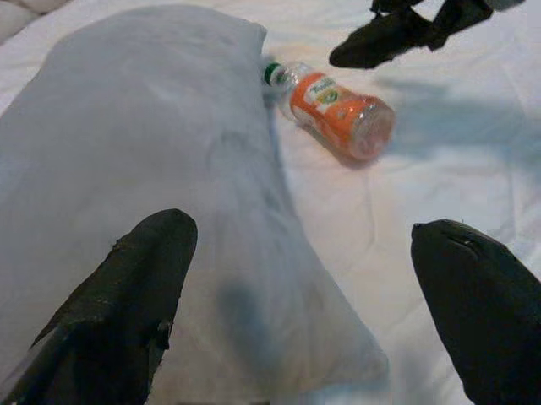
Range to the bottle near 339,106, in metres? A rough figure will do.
Roughly 0.31 m from the viewpoint.
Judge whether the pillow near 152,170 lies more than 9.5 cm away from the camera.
Yes
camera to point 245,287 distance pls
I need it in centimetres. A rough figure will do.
Estimated at 16 cm.
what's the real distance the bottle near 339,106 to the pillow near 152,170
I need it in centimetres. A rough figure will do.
About 19 cm.
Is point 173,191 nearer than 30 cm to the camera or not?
Yes
